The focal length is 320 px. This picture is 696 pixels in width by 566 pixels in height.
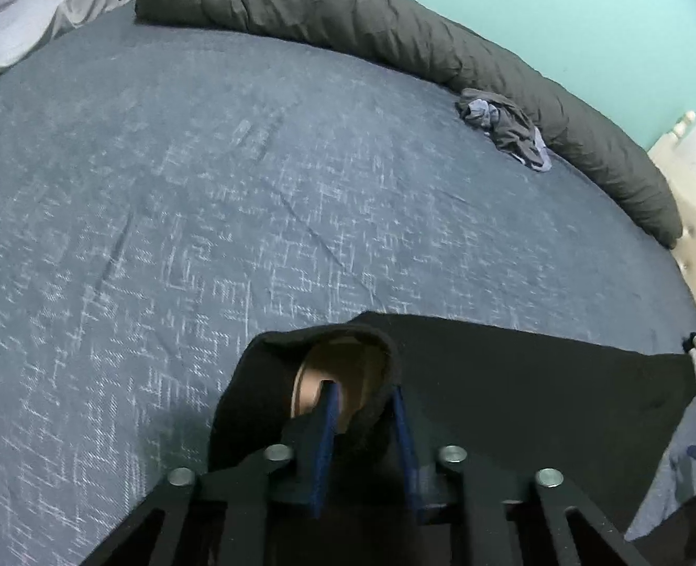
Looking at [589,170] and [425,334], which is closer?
[425,334]

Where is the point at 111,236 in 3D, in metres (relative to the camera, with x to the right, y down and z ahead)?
(-0.150, -0.032, 0.163)

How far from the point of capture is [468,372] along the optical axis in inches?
7.09

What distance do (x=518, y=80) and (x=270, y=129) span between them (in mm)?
582

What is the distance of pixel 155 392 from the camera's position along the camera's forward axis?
5.06 inches

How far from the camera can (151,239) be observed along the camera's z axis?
17.4cm

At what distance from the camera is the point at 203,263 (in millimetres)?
178

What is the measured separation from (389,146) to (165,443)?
0.333 meters

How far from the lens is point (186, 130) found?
0.793 ft

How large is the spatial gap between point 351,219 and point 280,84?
239 mm

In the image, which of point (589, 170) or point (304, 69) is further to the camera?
point (589, 170)

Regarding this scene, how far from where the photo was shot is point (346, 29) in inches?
16.86

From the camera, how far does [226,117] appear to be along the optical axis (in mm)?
270

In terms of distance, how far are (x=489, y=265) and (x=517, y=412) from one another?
0.143 m

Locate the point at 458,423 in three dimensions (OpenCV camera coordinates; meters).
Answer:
(0.061, 0.078, 0.160)

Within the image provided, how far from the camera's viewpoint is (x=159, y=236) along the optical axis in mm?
177

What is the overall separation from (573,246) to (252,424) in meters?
0.496

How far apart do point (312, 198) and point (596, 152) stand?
2.653ft

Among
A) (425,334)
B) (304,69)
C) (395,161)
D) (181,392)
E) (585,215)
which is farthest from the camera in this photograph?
(585,215)

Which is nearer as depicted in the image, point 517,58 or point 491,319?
point 491,319

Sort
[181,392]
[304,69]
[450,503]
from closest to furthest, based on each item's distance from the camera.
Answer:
1. [450,503]
2. [181,392]
3. [304,69]

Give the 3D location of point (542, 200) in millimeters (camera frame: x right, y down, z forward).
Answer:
(312, -140, 443)

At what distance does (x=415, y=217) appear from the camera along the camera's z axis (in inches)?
10.75
